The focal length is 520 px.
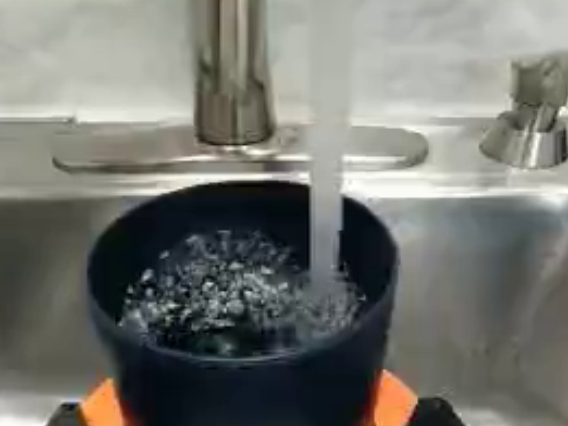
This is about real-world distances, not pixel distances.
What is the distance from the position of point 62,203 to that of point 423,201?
0.24 meters

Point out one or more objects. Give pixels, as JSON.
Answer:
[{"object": "cup", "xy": [260, 398]}]

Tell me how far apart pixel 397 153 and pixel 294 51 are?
4.76 inches

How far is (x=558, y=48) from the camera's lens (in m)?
0.42

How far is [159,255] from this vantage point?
13.4cm

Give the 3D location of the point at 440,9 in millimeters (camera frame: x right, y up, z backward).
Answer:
(111, 144, -409)

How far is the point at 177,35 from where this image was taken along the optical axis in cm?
41.8

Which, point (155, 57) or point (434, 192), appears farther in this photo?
point (155, 57)

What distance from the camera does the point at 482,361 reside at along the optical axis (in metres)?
0.39

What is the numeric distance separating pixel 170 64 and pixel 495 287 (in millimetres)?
295

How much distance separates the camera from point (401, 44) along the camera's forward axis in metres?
0.42

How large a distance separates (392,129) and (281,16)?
0.379ft

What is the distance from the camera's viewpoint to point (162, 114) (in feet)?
1.45

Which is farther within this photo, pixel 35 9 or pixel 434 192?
pixel 35 9

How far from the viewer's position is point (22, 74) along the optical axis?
429 mm

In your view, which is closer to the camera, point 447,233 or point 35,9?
point 447,233

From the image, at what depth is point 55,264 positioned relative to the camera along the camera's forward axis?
362mm

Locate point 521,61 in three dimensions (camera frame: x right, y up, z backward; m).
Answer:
(0.144, 0.091, -0.348)
